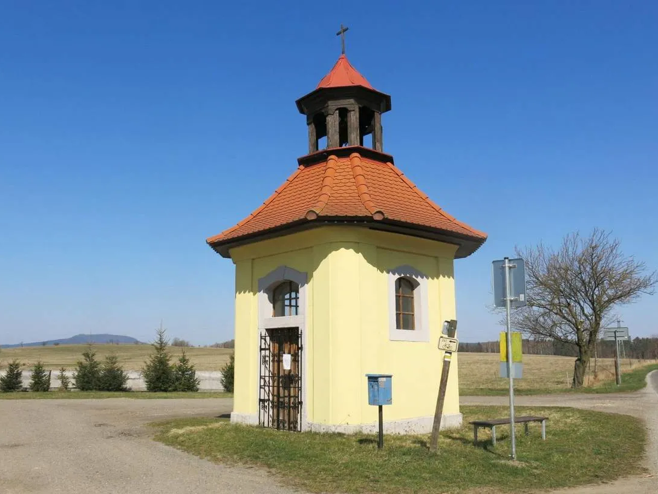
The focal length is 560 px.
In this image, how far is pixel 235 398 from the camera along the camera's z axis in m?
12.8

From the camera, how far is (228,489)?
23.0ft

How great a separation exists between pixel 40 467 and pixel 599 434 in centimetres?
1022

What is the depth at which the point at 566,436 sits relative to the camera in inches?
433

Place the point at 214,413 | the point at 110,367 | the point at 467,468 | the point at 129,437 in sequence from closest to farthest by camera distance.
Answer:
the point at 467,468
the point at 129,437
the point at 214,413
the point at 110,367

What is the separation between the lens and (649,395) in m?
22.0

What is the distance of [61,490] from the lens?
707 centimetres

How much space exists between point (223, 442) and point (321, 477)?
3122 millimetres

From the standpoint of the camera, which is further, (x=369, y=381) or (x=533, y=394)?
(x=533, y=394)

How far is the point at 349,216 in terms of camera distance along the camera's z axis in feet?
35.9

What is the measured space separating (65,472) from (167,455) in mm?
1675

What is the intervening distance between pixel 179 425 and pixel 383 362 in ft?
17.5

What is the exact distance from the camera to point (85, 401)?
22.7 meters

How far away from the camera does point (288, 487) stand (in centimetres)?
713

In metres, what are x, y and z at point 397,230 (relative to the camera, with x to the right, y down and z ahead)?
(1.44, -0.34, 11.74)

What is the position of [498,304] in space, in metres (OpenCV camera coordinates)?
(2.65, 0.89, 8.74)

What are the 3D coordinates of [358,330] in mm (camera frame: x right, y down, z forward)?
(592, 1653, 11055)

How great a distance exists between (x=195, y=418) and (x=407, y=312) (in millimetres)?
6853

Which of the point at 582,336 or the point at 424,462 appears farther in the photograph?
the point at 582,336

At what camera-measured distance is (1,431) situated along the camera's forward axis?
13.0 meters

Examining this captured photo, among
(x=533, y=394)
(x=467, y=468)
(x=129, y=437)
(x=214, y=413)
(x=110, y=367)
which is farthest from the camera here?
(x=110, y=367)

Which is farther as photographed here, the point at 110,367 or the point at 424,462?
the point at 110,367

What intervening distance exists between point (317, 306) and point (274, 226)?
1.91 m
